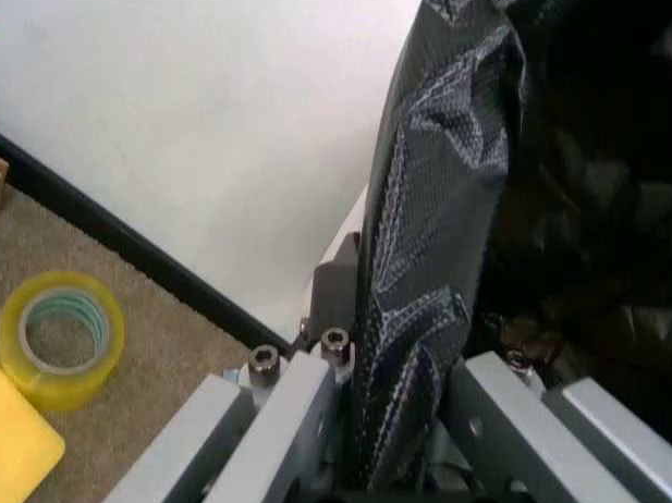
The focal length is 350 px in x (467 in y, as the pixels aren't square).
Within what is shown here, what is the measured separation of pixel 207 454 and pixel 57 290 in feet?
1.530

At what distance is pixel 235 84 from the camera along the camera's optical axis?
39.3 cm

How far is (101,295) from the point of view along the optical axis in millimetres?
447

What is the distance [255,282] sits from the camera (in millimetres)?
548

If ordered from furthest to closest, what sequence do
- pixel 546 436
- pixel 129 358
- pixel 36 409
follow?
pixel 129 358
pixel 36 409
pixel 546 436

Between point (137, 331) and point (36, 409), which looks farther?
point (137, 331)

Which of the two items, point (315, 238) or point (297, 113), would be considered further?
point (315, 238)

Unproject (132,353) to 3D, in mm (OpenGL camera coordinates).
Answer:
(-282, -106, -482)

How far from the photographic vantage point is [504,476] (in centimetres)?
7.2

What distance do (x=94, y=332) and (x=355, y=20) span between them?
42.3cm

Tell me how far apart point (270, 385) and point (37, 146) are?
0.514 m

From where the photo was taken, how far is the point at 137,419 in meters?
0.456

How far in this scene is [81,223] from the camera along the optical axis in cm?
49.0

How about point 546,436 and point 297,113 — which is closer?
point 546,436

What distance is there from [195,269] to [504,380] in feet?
1.721

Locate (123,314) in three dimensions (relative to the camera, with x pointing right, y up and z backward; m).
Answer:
(-0.301, -0.067, -0.494)

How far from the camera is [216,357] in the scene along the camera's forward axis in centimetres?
56.5

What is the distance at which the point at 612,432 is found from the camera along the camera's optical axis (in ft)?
0.225

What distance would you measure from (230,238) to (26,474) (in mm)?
288

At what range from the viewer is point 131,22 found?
36.3cm

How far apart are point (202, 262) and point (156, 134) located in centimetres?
16.0

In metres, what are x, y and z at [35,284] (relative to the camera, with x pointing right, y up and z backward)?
(-0.347, -0.029, -0.401)

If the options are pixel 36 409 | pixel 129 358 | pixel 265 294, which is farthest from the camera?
pixel 265 294
